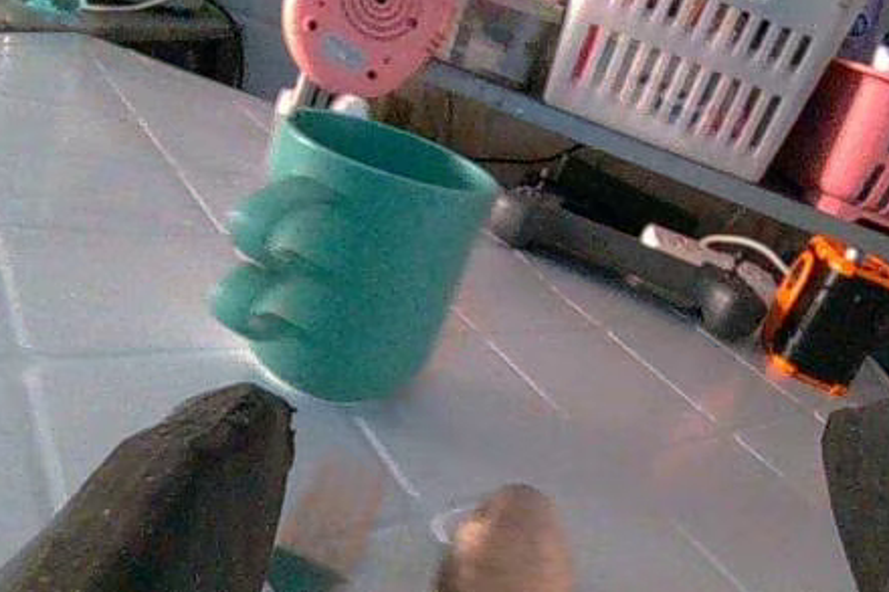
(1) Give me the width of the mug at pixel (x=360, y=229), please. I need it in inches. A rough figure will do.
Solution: 3
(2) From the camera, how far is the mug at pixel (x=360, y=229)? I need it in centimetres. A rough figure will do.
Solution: 27
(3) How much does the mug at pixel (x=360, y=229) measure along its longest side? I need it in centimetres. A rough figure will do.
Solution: 11
